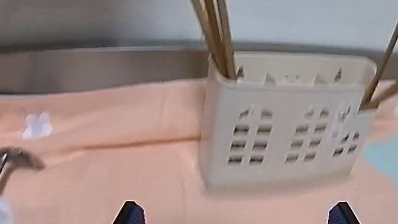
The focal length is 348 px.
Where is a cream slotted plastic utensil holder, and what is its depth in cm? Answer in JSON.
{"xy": [287, 122], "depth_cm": 32.9}
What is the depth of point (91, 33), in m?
0.39
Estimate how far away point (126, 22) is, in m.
0.39
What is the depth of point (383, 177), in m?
0.44
